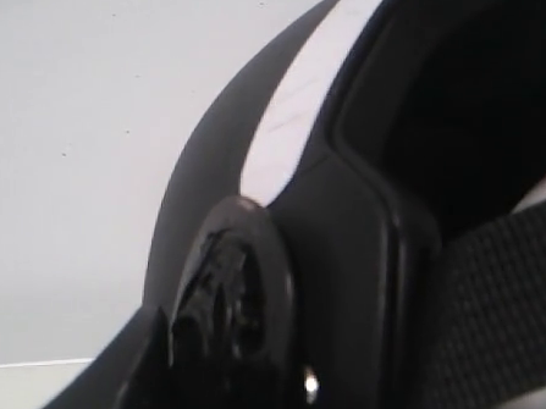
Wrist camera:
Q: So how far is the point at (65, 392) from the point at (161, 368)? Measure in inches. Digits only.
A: 0.8
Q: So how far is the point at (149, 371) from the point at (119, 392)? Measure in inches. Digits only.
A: 0.4
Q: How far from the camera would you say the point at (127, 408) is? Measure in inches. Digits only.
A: 3.3
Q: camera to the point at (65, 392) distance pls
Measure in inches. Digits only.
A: 3.3
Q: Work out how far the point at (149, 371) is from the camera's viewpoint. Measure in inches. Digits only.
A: 3.7
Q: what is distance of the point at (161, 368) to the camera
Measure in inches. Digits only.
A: 4.0
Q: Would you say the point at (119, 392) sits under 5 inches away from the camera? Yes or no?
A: Yes.
